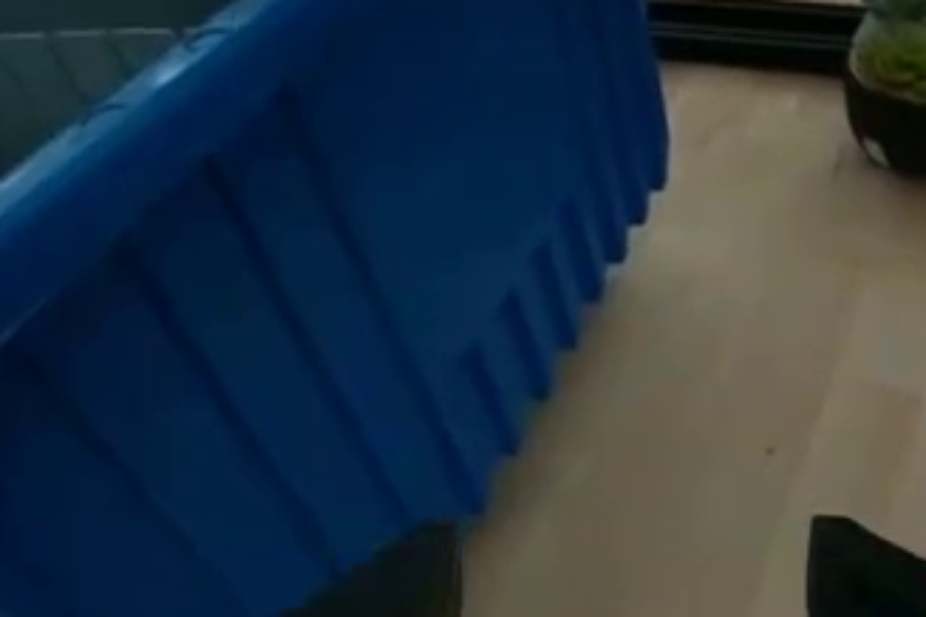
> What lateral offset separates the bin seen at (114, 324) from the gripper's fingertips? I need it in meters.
Left 0.101 m
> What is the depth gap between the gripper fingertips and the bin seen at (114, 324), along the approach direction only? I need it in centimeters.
8.3 cm
